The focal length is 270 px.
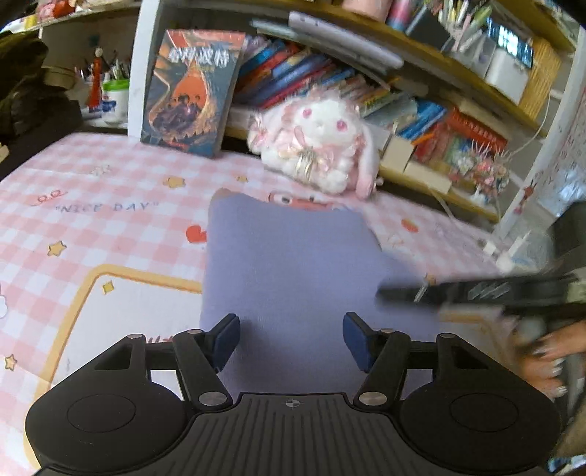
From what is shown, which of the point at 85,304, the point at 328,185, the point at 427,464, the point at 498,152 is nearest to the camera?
the point at 427,464

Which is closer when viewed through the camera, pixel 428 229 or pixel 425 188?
pixel 428 229

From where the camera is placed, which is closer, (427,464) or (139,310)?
(427,464)

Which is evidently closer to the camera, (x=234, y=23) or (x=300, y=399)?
(x=300, y=399)

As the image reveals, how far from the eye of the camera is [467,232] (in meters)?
0.54

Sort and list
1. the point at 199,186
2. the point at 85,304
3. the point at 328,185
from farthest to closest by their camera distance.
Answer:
the point at 328,185 → the point at 199,186 → the point at 85,304

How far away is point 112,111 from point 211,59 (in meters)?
0.29

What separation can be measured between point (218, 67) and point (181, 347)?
45.4 cm

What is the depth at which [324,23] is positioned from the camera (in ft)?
1.06

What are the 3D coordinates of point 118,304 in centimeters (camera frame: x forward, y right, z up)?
(20.4, -15.6, -4.6)

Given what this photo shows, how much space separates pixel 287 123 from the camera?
0.42 meters

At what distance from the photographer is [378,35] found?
376 mm

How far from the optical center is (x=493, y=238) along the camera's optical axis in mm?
570

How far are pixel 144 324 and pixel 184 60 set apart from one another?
43.5 centimetres

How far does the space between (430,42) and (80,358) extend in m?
0.66

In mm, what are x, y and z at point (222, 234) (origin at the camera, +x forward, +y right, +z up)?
(243, -65, 17)

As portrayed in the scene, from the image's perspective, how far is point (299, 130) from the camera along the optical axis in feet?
1.37

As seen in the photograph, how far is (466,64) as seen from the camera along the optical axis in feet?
1.14

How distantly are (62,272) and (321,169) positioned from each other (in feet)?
1.29

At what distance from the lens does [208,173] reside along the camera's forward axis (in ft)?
1.35

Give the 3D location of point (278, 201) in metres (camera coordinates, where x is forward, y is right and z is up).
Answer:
(0.401, -0.022, 0.077)

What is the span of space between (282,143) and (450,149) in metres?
0.42

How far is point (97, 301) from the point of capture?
0.20m
